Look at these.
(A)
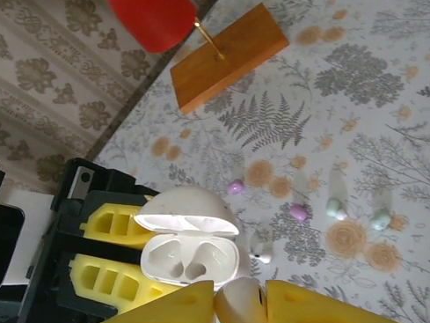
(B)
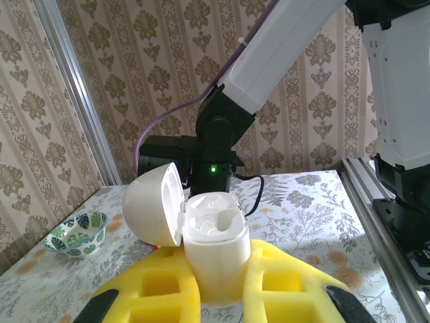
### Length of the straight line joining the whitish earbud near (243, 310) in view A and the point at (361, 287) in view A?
About 299 mm.

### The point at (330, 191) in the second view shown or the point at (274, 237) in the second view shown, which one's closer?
The point at (274, 237) in the second view shown.

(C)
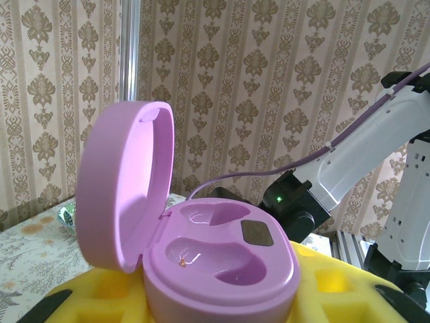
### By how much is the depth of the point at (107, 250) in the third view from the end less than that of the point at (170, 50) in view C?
604 mm.

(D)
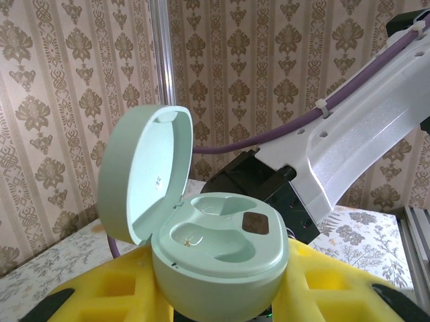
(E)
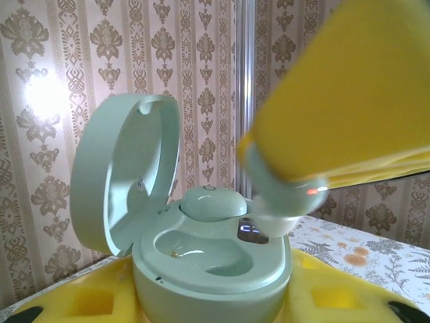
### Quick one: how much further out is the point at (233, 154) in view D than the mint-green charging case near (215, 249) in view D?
About 796 mm.

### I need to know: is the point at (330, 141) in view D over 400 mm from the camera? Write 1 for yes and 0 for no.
0

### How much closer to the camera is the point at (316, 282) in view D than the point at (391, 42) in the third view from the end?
549 mm.

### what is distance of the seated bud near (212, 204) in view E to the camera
About 93 mm.

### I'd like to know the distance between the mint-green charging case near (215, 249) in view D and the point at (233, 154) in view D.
About 799 mm.

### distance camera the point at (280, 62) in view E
About 824 mm.

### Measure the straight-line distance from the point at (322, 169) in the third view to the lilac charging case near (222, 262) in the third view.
About 291 mm.

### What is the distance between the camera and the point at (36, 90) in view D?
About 539 mm.

